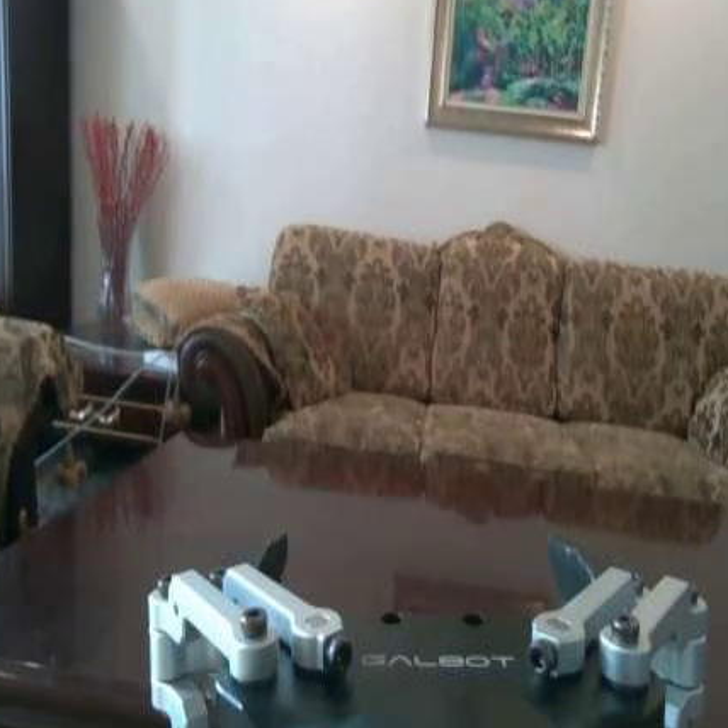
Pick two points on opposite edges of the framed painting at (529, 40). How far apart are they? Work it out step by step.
Actual size ≈ 78.2 cm
Edges: (435, 31), (608, 48)
Size in pixels = sqrt((608 - 435)^2 + (48 - 31)^2) = 174 px
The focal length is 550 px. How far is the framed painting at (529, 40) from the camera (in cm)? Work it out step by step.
Distance from the camera = focal length * actual size / size in pixels = 550 * 78.2 / 174 = 247.2 cm
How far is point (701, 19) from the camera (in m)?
2.455
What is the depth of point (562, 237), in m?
2.601
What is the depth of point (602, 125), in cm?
254.5
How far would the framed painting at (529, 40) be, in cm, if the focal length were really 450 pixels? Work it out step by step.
Distance from the camera = focal length * actual size / size in pixels = 450 * 78.2 / 174 = 202.2 cm
